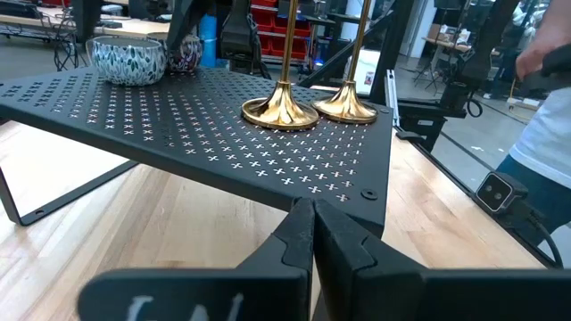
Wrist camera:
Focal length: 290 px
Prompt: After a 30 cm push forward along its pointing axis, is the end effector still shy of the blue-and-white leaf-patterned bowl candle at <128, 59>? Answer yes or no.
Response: No.

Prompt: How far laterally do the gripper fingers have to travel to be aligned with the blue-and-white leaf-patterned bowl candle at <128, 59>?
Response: Left by 15.3 cm.

